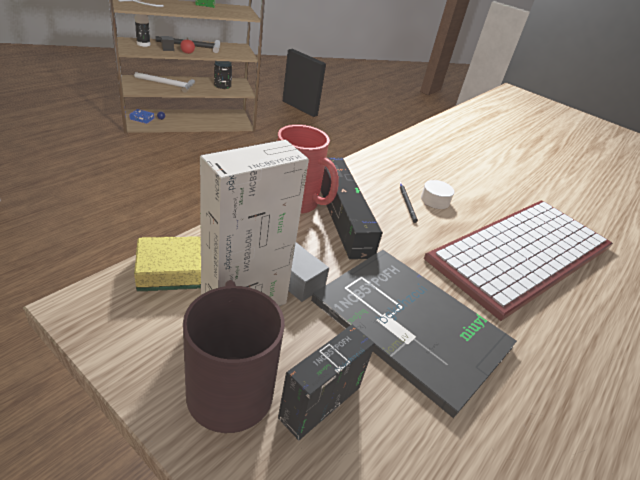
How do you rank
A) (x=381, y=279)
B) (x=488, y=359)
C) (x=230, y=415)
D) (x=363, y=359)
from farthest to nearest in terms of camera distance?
(x=381, y=279) → (x=488, y=359) → (x=363, y=359) → (x=230, y=415)

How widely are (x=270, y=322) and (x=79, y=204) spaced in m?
1.58

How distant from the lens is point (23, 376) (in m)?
1.18

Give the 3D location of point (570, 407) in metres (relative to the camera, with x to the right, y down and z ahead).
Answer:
(0.262, 0.175, 0.489)

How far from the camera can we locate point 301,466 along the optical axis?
39.8cm

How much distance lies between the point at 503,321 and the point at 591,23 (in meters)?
0.96

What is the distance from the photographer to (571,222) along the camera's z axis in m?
0.75

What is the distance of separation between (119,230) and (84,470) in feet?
2.80

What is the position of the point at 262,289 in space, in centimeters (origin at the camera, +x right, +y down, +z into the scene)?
(-6.1, 5.3, 49.8)

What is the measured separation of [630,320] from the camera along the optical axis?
61.2 cm

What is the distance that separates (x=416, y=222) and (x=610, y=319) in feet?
0.93

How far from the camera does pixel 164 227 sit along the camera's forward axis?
171.1 cm

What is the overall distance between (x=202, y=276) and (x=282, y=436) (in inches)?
6.92

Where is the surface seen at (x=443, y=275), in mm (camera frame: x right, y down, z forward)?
(165, 47, 625)

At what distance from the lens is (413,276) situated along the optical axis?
59.5cm

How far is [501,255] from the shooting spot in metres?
0.65

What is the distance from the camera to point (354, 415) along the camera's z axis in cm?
44.3

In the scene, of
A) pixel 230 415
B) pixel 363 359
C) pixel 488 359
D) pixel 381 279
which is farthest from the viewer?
pixel 381 279

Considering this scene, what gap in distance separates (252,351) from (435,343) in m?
0.20

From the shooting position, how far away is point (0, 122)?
210.1 centimetres

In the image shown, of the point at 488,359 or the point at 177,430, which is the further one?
the point at 488,359

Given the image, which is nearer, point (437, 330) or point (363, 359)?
point (363, 359)

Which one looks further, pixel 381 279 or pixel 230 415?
pixel 381 279
